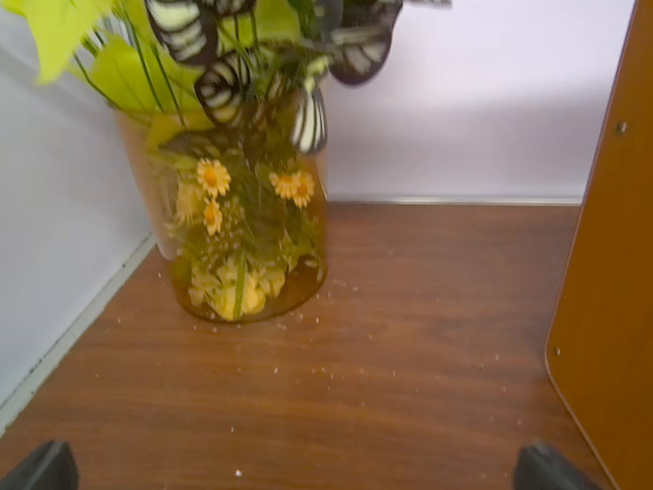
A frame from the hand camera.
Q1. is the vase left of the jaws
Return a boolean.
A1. true

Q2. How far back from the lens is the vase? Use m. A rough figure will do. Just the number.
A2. 0.31

